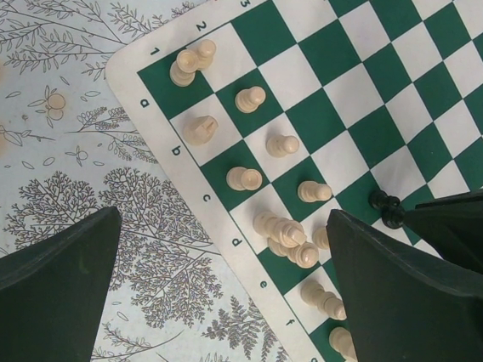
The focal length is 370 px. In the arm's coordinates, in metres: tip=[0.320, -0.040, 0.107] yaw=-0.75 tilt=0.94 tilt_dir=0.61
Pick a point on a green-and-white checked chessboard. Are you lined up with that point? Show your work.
Green-and-white checked chessboard: at (385, 55)
Where the gripper would land, going straight down: (186, 203)
Gap right in the picture ≈ 0.156 m
Gap up in the picture ≈ 0.115 m
Picture right, in the arm's axes = (cos(yaw), sin(yaw)) = (cos(-0.75), sin(-0.75)) = (0.732, -0.682)
Picture up, in the arm's axes = (-sin(yaw), cos(yaw)) = (0.682, 0.732)
Move = gap right × picture right + gap up × picture up = 0.156 × (0.732, -0.682) + 0.115 × (0.682, 0.732) = (0.193, -0.022) m
Goal = tip + move = (0.320, -0.040) + (0.193, -0.022) = (0.513, -0.062) m
Length of the move = √(0.193² + (-0.022)²) = 0.194 m
Lined up (within 0.02 m)? 0.194 ≥ 0.02, so no
